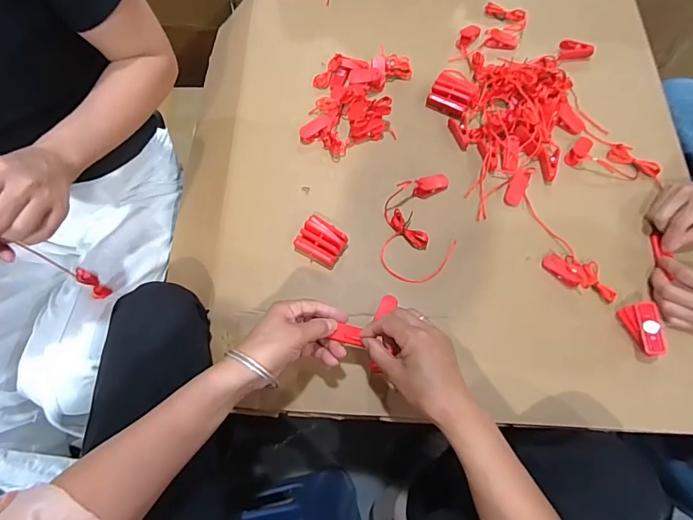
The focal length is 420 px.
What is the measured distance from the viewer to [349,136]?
62.3 centimetres

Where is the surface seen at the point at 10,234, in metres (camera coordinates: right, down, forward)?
(-0.298, -0.023, 0.356)

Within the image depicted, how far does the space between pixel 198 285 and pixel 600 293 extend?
0.516 m

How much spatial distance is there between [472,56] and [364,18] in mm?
190

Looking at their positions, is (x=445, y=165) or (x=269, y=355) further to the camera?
(x=445, y=165)

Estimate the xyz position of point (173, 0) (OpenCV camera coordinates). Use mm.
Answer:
(-365, -546, 842)

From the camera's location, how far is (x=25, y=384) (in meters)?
0.483

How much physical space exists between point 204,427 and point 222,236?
0.275m

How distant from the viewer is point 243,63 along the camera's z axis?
689 mm

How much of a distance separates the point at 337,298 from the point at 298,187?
0.565 feet

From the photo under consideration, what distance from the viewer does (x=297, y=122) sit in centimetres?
63.9

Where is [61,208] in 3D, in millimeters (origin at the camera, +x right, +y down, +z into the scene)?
(-278, -51, 394)

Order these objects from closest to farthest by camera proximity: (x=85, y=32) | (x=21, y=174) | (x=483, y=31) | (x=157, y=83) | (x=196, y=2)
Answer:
(x=21, y=174) → (x=85, y=32) → (x=157, y=83) → (x=483, y=31) → (x=196, y=2)

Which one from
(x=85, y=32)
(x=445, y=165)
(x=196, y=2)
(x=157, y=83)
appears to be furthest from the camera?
(x=196, y=2)

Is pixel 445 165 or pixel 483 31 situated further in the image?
pixel 483 31

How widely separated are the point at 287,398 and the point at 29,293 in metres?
0.408

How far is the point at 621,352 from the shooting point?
53.4cm

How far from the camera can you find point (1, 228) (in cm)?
34.7

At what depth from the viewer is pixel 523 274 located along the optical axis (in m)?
0.562

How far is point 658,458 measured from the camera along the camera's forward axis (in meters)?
0.655

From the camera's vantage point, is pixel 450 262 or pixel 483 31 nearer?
pixel 450 262

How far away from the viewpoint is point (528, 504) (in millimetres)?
370

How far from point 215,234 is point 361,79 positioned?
0.323 meters
